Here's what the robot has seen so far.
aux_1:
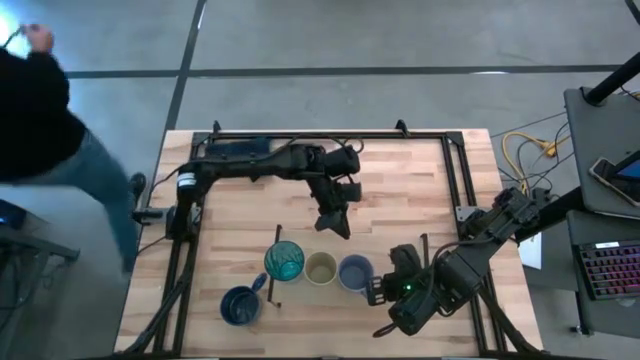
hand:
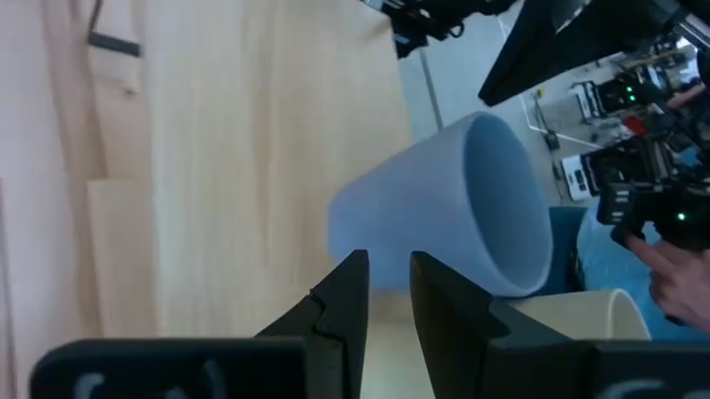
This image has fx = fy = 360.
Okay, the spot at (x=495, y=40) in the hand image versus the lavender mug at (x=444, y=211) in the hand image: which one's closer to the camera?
The lavender mug at (x=444, y=211) in the hand image

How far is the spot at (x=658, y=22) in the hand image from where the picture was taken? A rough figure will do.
Roughly 0.14 metres

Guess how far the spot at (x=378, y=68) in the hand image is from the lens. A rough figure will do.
Roughly 0.29 metres

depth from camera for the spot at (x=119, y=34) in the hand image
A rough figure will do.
Roughly 0.30 metres

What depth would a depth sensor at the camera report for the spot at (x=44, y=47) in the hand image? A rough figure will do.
Roughly 0.26 metres

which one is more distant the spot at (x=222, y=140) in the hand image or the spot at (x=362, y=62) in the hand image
The spot at (x=362, y=62) in the hand image

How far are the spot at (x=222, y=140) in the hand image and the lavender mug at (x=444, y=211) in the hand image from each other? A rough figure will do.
Roughly 0.11 metres

